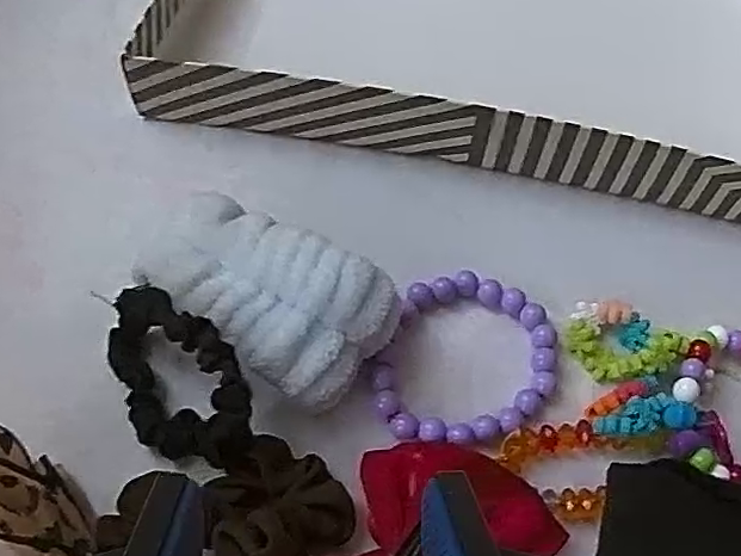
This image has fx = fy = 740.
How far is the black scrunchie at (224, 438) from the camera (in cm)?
22.6
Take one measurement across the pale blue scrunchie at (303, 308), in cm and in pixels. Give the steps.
Real size ≈ 7.9 cm
Opposite edges: (181, 210), (361, 359)
Size in the image = √((361 - 181)² + (359 - 210)²) = 234 px
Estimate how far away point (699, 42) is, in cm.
33.9
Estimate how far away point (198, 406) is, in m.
0.245
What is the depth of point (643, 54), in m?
0.333
